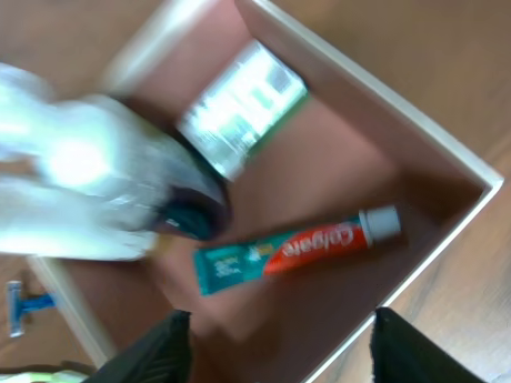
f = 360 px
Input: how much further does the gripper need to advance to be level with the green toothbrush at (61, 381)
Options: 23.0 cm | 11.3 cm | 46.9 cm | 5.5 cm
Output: 11.3 cm
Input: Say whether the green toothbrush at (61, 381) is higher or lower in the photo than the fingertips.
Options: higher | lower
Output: lower
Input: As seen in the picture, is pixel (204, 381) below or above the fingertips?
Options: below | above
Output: below
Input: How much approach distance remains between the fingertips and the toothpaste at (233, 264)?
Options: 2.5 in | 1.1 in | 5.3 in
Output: 5.3 in
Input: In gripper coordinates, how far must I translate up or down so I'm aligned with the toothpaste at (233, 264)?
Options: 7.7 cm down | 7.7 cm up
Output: 7.7 cm down
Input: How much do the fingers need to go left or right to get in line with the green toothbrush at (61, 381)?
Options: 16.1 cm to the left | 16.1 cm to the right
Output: 16.1 cm to the left
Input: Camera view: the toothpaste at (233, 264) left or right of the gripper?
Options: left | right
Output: left
